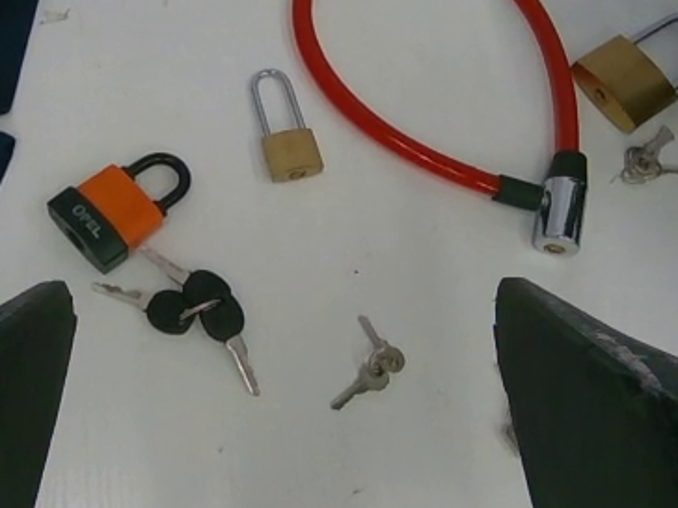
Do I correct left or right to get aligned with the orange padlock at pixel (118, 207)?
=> left
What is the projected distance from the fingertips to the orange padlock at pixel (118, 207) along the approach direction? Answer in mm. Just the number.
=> 153
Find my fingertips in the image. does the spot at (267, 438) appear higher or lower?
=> lower
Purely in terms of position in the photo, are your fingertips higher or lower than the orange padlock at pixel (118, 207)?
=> lower
